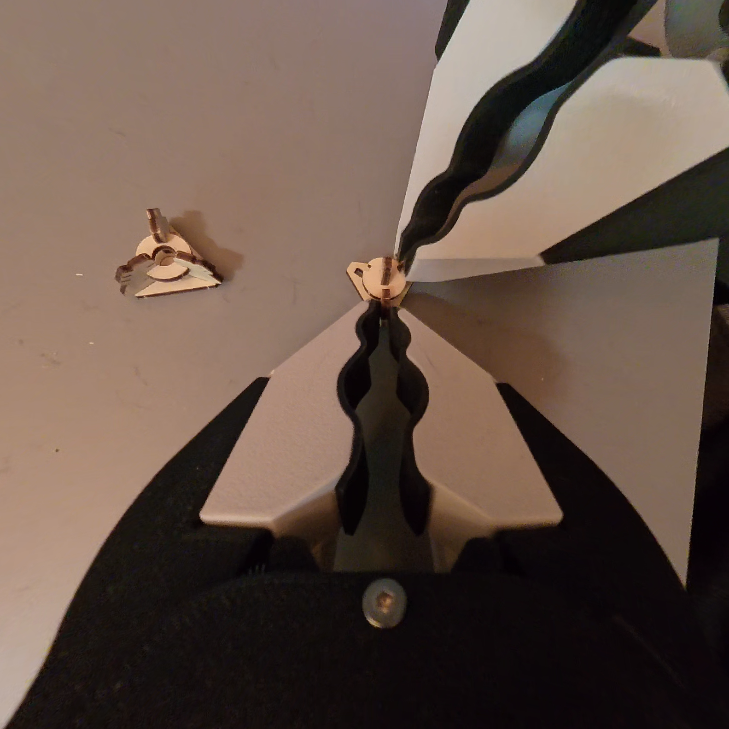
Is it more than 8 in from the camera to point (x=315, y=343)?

No

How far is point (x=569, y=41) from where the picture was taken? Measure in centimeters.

6.8 cm

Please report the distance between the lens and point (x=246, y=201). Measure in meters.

0.154 m

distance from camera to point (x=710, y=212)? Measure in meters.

0.058 m

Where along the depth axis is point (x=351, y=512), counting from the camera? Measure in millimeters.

74 mm

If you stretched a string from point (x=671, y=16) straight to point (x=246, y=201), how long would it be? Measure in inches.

5.5 in

